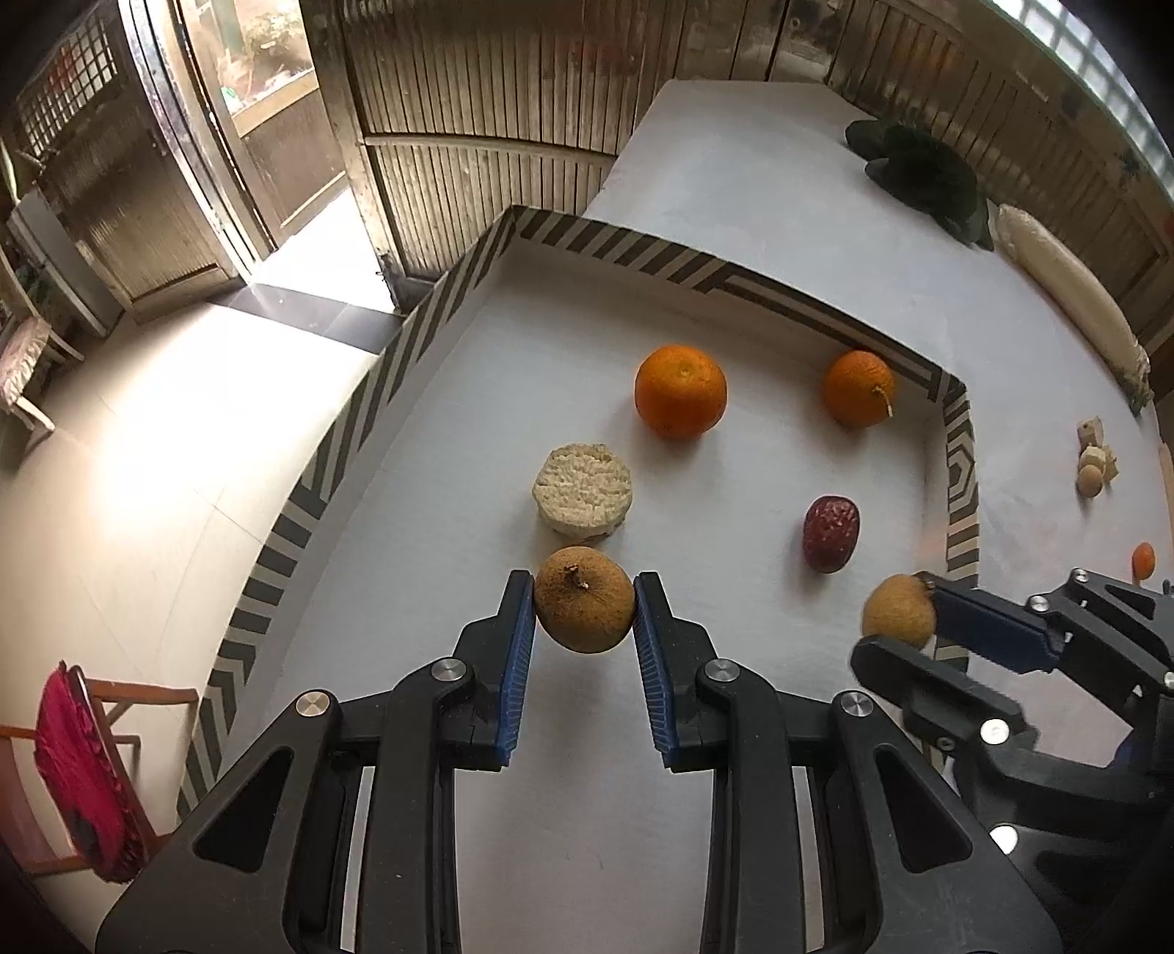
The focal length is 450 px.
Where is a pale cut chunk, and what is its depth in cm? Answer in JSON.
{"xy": [585, 485], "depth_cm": 14.1}
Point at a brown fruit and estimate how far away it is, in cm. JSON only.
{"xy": [585, 597], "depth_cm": 10.7}
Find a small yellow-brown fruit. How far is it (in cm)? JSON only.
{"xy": [899, 610], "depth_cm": 9.6}
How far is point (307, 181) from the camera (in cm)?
128.6
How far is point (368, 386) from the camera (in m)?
0.137
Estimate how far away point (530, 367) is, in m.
0.178
